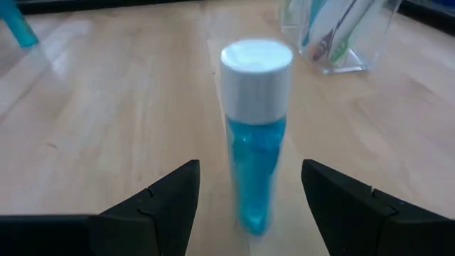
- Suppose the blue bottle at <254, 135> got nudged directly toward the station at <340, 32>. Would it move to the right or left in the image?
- right
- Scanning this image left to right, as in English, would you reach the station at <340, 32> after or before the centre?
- after
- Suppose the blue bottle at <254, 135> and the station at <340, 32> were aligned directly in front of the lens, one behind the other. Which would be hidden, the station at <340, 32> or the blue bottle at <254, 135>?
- the station
